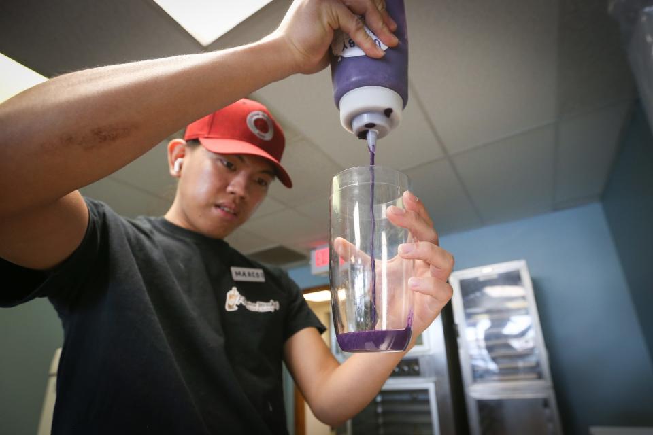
What gripper opening do I need for the white bottle cap near (371, 110)? Reply in plain English.

I'd estimate 6.3 cm.

What's the camera's distance to the red baseball cap near (242, 133)? Reply in plain English.

Roughly 72.3 cm from the viewpoint.

The red baseball cap near (242, 133) and the white bottle cap near (371, 110): distance? Reply in plain English.

35.3 cm

